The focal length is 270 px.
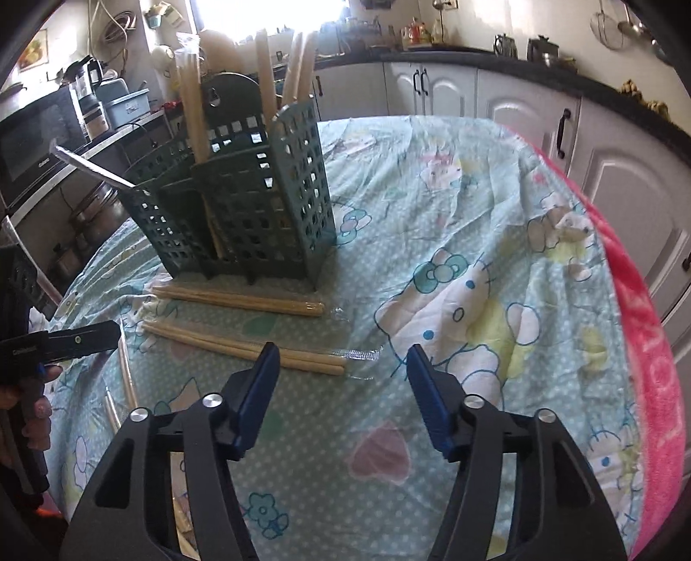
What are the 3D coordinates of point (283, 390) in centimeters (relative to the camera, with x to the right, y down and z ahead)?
(-3.5, 6.3, 14.5)

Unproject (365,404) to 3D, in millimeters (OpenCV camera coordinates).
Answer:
(12, 66, 132)

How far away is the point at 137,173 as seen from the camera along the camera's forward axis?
178mm

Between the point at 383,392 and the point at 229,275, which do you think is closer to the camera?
the point at 383,392

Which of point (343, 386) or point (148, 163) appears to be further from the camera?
point (148, 163)

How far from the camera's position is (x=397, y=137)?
0.378 meters

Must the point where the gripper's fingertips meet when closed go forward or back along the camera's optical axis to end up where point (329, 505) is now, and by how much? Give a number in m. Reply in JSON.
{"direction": "back", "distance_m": 0.032}

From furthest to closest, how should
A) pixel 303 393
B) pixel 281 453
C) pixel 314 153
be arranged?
pixel 314 153 → pixel 303 393 → pixel 281 453

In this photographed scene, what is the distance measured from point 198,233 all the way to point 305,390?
0.147 m

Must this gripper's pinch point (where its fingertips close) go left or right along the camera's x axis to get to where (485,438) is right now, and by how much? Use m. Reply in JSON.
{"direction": "right", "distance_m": 0.039}

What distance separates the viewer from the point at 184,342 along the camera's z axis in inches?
7.01

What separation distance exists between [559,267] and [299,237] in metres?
0.206

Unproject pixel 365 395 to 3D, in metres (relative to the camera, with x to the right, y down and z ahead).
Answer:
(0.012, 0.061, 0.136)

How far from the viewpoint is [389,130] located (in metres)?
0.407

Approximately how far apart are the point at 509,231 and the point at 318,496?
9.18 inches

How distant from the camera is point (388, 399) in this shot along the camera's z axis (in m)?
0.132

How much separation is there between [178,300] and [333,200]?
18.6 cm

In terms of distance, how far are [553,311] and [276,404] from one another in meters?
0.193

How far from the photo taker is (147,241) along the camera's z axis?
0.300 meters

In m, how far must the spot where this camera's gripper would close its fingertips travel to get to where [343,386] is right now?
0.025

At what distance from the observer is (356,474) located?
107 mm

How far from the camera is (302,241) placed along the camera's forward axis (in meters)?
0.168

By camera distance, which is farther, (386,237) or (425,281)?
(386,237)

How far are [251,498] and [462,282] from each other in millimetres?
189

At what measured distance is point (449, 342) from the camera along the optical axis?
0.146m

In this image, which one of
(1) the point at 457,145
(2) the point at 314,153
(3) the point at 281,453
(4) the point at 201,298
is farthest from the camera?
(1) the point at 457,145

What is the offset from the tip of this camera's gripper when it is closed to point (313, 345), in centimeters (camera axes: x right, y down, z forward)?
(-2.0, 0.3, 3.3)
